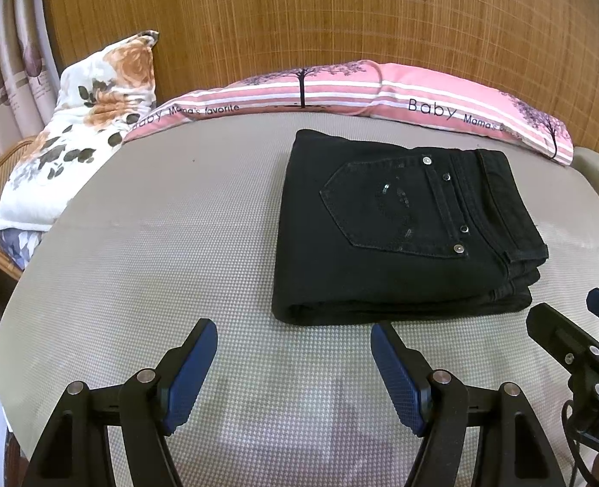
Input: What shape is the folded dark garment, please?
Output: Roughly rectangular.
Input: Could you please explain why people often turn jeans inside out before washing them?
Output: Turning them inside out helps to keep the outer colour from fading.
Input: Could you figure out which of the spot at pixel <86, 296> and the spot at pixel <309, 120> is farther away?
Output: The spot at pixel <309, 120>.
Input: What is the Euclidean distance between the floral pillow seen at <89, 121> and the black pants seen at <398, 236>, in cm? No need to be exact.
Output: 75 centimeters.
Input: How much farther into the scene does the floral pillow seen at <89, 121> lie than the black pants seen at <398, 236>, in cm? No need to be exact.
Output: 26 centimeters.
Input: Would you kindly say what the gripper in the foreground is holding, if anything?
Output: The gripper's jaws are open and it isn't holding anything.
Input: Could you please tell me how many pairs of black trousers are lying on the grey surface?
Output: Just one pair.
